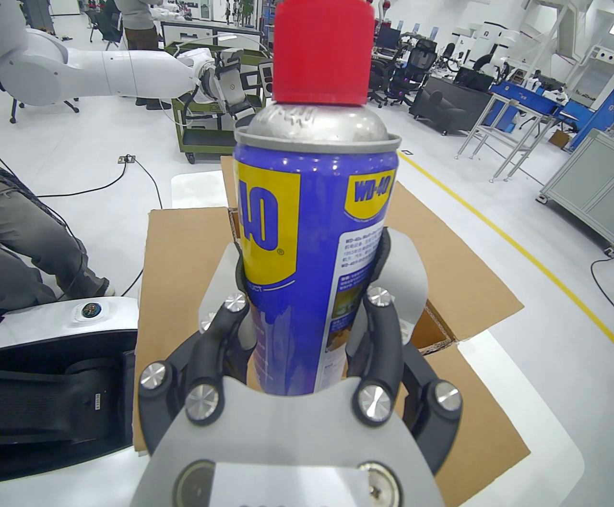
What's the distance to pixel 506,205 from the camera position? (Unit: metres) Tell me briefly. Pixel 506,205 sits about 2.26 metres away.
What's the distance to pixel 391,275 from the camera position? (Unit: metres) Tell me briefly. Pixel 391,275 sits about 0.08 metres away.
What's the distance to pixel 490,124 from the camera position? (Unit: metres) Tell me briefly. Pixel 490,124 sits about 3.15 metres away.
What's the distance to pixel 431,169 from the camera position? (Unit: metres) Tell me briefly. Pixel 431,169 sits about 2.59 metres away.
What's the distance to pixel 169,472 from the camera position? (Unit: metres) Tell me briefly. Pixel 169,472 sits about 0.05 metres away.
